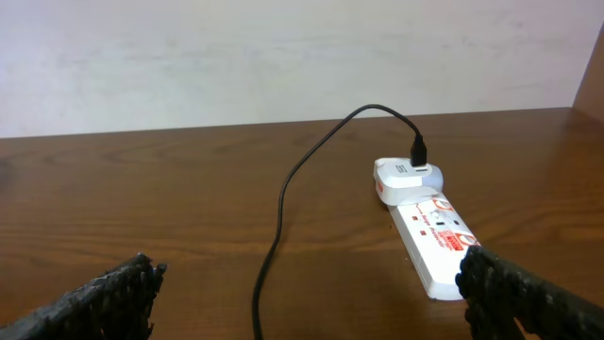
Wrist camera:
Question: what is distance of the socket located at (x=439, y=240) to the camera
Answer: Approximately 11.4 in.

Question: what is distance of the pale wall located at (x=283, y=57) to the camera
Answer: Approximately 21.7 in.

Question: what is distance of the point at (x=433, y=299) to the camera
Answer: Approximately 10.3 in.

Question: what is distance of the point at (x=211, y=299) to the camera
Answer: Approximately 10.8 in.

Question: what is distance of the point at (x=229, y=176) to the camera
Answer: Approximately 17.9 in.

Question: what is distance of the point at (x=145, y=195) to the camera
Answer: Approximately 16.6 in.

